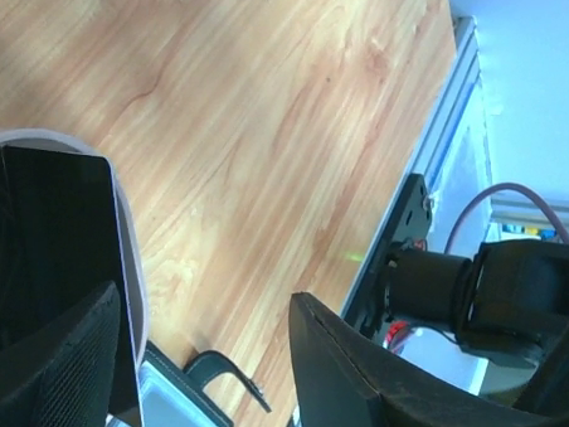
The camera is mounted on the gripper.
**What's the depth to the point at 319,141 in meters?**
0.359

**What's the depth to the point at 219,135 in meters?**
0.270

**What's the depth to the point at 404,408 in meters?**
0.067

